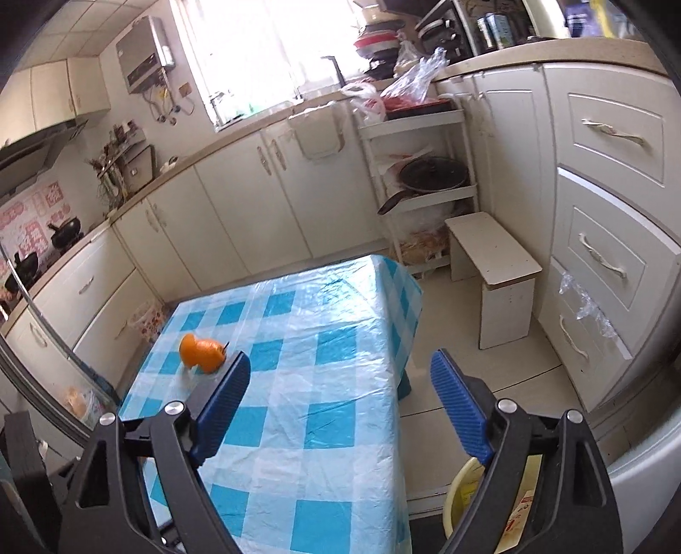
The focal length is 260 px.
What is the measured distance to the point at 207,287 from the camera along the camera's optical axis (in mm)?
1418

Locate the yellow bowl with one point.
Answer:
(458,499)

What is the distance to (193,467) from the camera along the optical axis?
50 mm

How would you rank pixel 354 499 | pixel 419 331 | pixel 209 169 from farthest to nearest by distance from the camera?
pixel 209 169, pixel 419 331, pixel 354 499

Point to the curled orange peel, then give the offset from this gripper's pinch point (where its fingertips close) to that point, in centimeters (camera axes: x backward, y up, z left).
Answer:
(199,349), offset (-23.5, -6.4, 22.4)

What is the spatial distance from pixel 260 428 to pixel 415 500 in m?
0.458

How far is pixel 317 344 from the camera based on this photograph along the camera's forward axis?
349mm

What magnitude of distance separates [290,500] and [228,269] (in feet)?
4.341

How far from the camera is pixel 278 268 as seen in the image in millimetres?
1331

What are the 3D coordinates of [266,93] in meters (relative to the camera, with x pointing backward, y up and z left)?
(-1.267, 1.197, 0.465)

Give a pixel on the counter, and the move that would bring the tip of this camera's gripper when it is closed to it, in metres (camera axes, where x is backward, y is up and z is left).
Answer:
[297,341], offset (-0.238, -0.043, 0.063)

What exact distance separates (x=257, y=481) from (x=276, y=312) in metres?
0.279

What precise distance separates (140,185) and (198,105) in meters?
0.697

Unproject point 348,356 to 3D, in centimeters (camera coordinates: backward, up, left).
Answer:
(-31.6, -8.7, -0.9)

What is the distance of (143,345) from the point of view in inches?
48.89

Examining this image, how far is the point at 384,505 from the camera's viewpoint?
16.1 centimetres

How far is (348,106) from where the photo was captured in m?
0.842

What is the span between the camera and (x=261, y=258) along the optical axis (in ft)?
4.266

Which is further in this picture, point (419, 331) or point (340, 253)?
point (340, 253)

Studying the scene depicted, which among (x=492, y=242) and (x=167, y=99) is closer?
(x=492, y=242)
